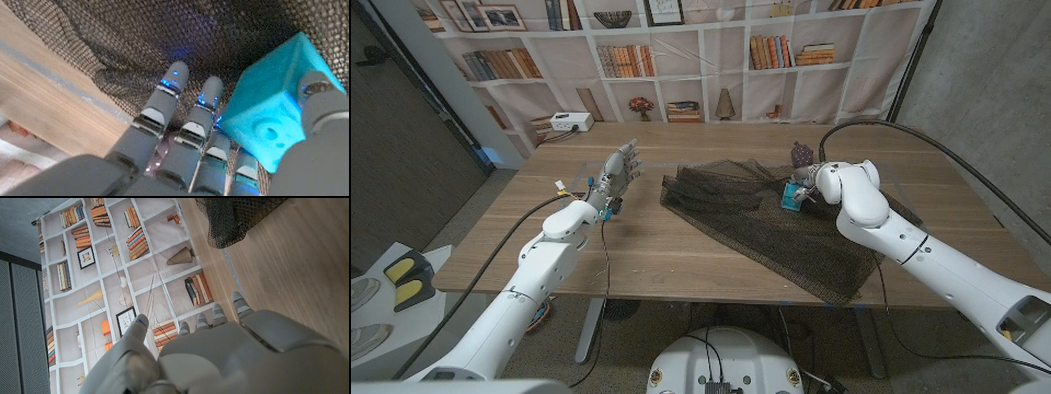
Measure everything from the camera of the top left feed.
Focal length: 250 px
Who is nearer to the camera, point (24, 168) or point (120, 2)?
Answer:
point (120, 2)
Tell me how far into the scene point (114, 22) sits, measured from the camera.
Answer:
223 mm
What's the depth to point (120, 127)?
Answer:
360 mm
What's the camera depth reading for point (245, 2)?
Answer:
155 mm
Where along the depth axis is point (315, 35), counting from the camera?
Answer:
143 mm
How far apart, point to point, are point (120, 2) and point (35, 139)?
Answer:
480 mm
Point (245, 2) to point (315, 35), how far?
Answer:
45 mm
What's the spatial distance between point (120, 127) and point (114, 22)?
Answer:
167 mm
